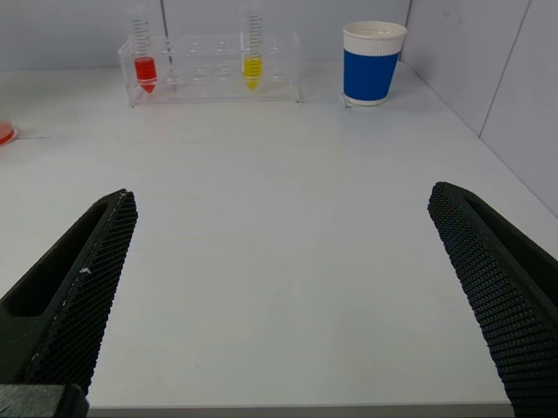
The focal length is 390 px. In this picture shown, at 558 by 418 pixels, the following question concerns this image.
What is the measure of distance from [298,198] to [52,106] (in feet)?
1.320

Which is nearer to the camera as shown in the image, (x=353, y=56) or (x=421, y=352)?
(x=421, y=352)

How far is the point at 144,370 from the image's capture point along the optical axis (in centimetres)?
22.3

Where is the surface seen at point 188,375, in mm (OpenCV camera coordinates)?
(-53, 97, 221)

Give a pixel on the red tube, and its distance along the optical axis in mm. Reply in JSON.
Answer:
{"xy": [144, 68], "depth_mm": 517}

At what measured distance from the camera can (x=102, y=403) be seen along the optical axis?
20.6 cm

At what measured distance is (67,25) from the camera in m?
0.620

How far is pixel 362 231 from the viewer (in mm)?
326

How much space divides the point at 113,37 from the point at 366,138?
46.7cm

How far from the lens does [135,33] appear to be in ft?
1.614

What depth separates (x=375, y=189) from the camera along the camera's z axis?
374mm

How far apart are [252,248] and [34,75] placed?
1.895 ft

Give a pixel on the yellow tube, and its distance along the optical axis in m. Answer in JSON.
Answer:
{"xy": [252, 66], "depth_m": 0.520}

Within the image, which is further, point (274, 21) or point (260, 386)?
point (274, 21)

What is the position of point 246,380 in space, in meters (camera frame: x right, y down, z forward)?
(-0.019, 0.098, 0.220)

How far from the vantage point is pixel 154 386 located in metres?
0.215

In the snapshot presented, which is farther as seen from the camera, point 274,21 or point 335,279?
point 274,21

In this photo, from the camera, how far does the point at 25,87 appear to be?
59.0 cm
